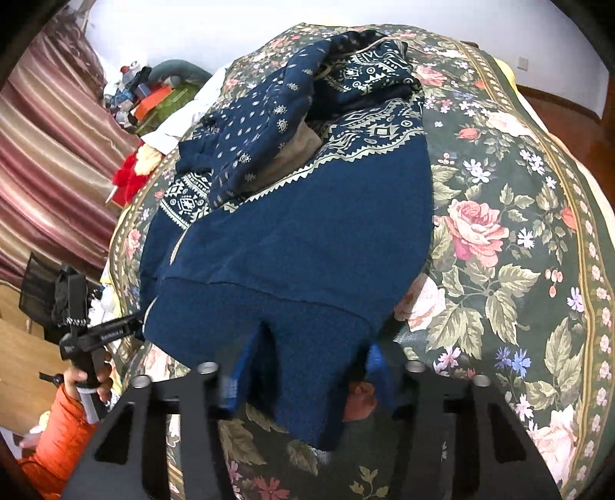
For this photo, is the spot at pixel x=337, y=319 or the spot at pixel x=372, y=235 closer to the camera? the spot at pixel x=337, y=319
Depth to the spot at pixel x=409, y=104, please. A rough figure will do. about 21 centimetres
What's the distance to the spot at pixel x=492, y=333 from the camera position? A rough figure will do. about 10 centimetres
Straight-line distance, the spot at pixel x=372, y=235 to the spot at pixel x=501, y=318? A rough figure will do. about 9 centimetres
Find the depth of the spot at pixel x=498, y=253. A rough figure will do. about 12 centimetres
